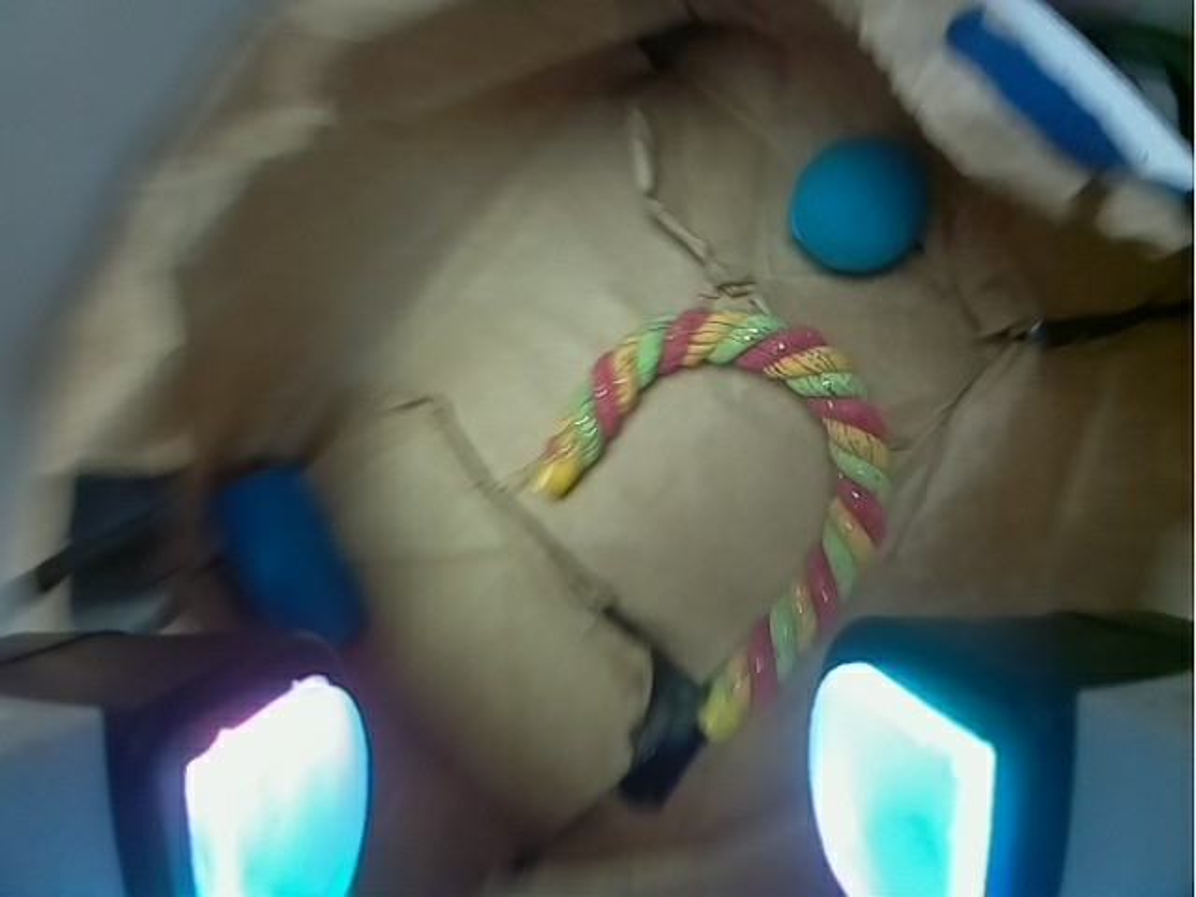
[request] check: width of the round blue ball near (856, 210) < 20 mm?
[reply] no
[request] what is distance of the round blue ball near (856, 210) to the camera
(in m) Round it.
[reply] ~0.18 m
